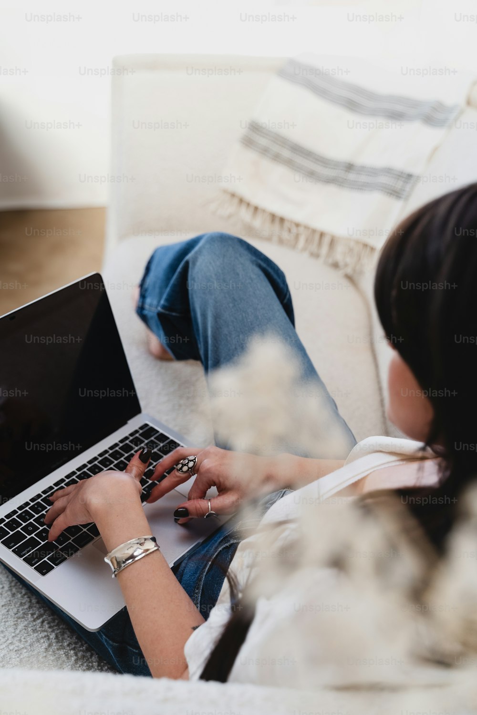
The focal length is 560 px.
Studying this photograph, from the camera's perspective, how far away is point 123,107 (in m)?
1.31

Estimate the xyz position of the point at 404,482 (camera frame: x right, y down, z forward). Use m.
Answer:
(0.17, 0.13, 0.57)

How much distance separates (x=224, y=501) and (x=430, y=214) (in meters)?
0.44

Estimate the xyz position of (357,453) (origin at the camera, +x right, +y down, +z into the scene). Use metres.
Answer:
(0.14, 0.12, 0.68)

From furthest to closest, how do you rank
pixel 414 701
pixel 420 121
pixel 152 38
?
pixel 152 38 > pixel 420 121 > pixel 414 701

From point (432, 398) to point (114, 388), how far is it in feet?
1.71

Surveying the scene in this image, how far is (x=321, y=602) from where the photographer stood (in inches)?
19.1

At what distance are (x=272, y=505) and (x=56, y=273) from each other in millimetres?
1368

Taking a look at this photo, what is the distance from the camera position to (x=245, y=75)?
4.34ft

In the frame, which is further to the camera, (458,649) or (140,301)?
(140,301)

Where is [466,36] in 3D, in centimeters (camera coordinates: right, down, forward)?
(56, -79, 139)

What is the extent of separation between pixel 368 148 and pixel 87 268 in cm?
100

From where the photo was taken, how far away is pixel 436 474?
1.72ft

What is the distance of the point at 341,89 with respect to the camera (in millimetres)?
1265

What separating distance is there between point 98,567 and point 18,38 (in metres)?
1.64

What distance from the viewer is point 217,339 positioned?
87cm

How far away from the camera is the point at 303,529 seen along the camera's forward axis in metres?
0.59

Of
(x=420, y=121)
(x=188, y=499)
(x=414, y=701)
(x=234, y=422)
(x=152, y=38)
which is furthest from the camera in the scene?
(x=152, y=38)

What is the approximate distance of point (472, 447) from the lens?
0.47 meters

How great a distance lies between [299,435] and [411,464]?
0.26m

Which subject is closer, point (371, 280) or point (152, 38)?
point (371, 280)

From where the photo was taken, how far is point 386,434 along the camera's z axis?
95cm

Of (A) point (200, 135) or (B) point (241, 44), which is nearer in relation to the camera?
(A) point (200, 135)
